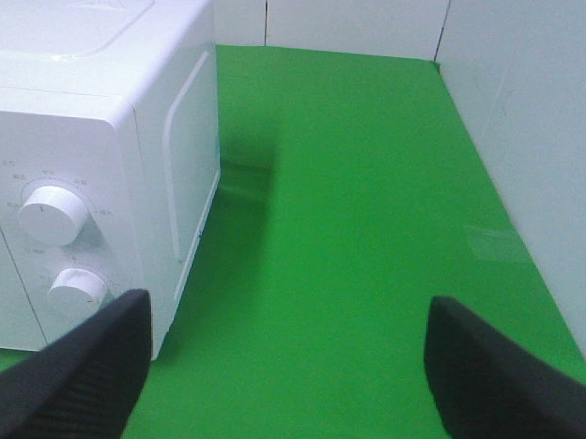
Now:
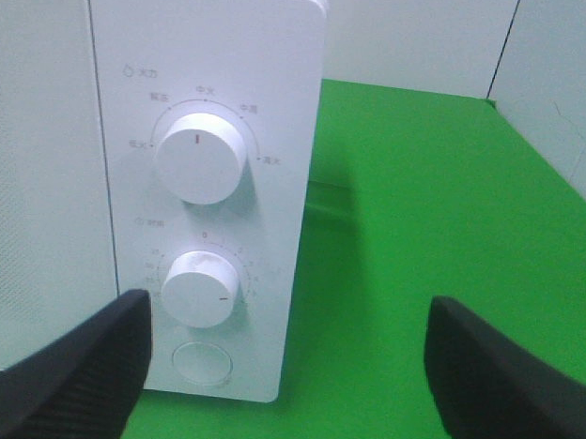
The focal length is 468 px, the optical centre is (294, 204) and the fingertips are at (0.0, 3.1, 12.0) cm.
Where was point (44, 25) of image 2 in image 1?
out of view
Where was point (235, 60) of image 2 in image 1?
[62, 154]
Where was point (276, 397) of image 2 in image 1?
[160, 354]
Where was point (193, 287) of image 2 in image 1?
[67, 294]
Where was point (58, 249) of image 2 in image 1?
out of view
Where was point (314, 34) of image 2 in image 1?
[110, 139]
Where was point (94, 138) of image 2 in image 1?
out of view
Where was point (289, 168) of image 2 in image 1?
[119, 217]
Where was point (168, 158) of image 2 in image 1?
[26, 220]
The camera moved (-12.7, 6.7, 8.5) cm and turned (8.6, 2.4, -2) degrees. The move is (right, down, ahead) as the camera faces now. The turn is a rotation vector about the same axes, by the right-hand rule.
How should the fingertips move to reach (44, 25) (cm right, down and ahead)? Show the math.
Same point in image 1: out of view, so can't triangulate
Depth ≈ 19.0 cm
Right of the camera ≈ -10.0 cm
Down from the camera ≈ -7.1 cm
From the fingertips = (right, down, depth) - fingertips = (-10.0, -7.1, 19.0) - (0.0, 3.1, 12.0) = (-10.0, -10.2, 7.0) cm
Would the fingertips close on that exact spot? no
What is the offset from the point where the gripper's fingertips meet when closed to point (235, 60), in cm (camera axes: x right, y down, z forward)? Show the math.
Same point in image 1: (62, 154)
Lens distortion: small
Corrected for the turn = (62, 154) rotated by (-8.6, -2.4, 2) degrees = (39, 216)
Disparity in x = 39 - 235 = -196 px
Pixels from centre = 39 - 294 = -255 px
Depth = (focal length × move right - pixels from centre × move ahead) / disparity = (468 × (-12.7) - (-255) × 8.5) / (-196) = (-5943.6 - (-2167.5)) / (-196) = -3776.1 / (-196) = 19.3 cm
Right of the camera = (x - centre x) × depth / focal length = (235 - 294) × 19.3 / 468 = -2.4 cm
Down from the camera = (y - centre y) × depth / focal length = (60 - 204) × 19.3 / 468 = -5.9 cm
From the fingertips = (right, down, depth) - fingertips = (-2.4, -5.9, 19.3) - (0.0, 3.1, 12.0) = (-2.4, -9.0, 7.3) cm
Would the fingertips close on that exact spot? no
